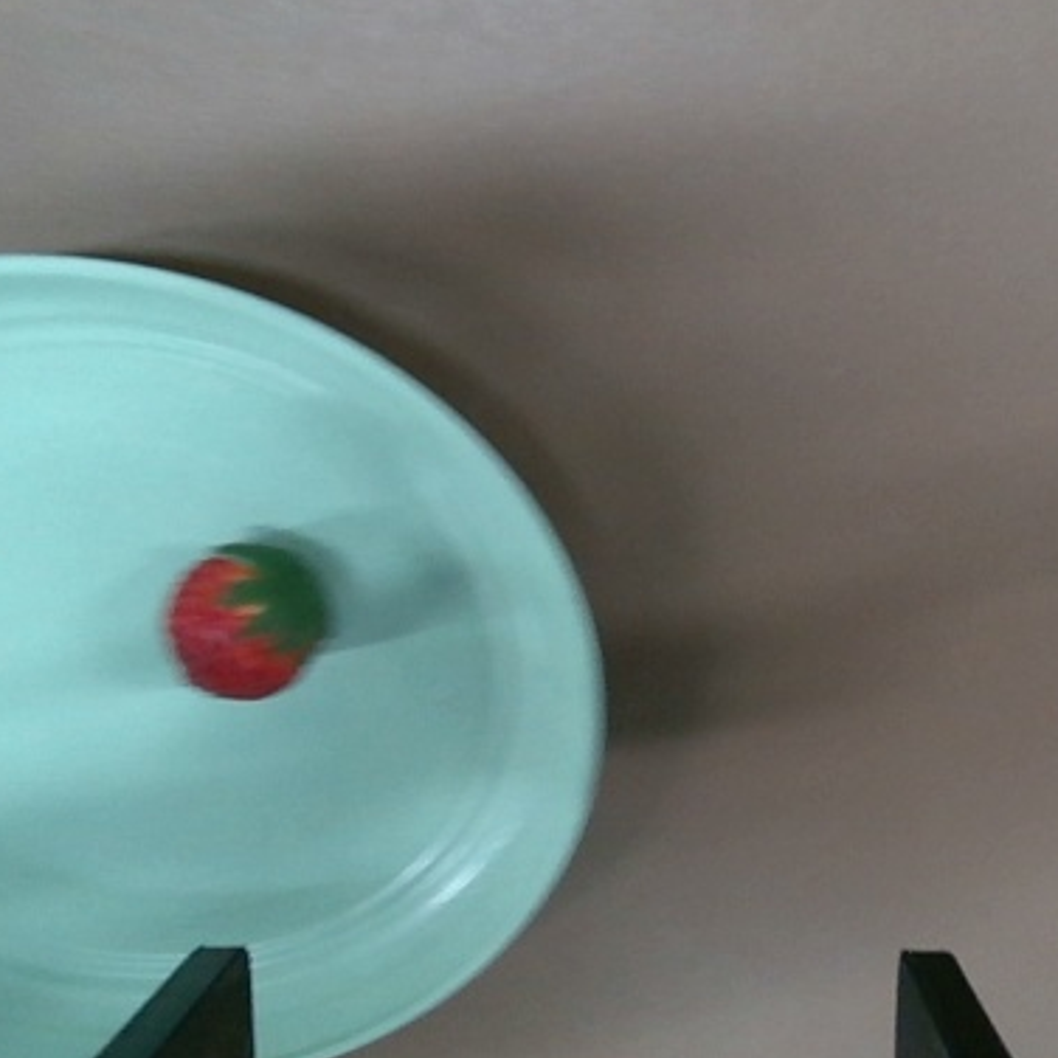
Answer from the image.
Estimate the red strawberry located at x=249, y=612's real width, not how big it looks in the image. Maybe 3.0 cm.
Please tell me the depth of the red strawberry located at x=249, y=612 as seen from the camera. Looks like 21.5 cm.
